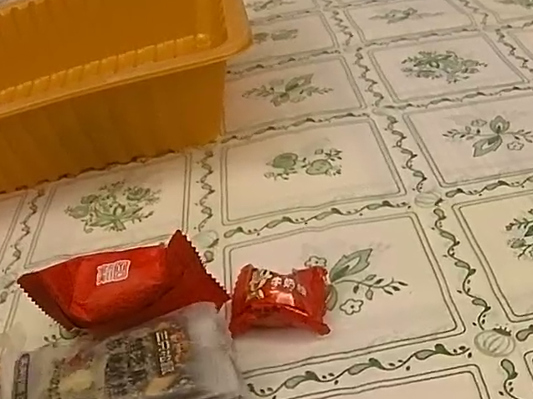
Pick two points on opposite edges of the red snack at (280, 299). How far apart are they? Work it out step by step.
Real span ~ 3.4 cm
Endpoints: (231, 300), (325, 299)
Span in the image = sqrt((325 - 231)**2 + (300 - 299)**2) = 94 px
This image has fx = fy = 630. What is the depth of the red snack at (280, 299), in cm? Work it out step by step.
Distance from the camera = focal length * real span / span in the image = 630 * 3.4 / 94 = 22.8 cm
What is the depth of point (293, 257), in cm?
25.8
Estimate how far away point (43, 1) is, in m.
0.440
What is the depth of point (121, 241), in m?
0.294
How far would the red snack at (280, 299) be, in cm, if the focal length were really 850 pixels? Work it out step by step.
Distance from the camera = focal length * real span / span in the image = 850 * 3.4 / 94 = 30.7 cm
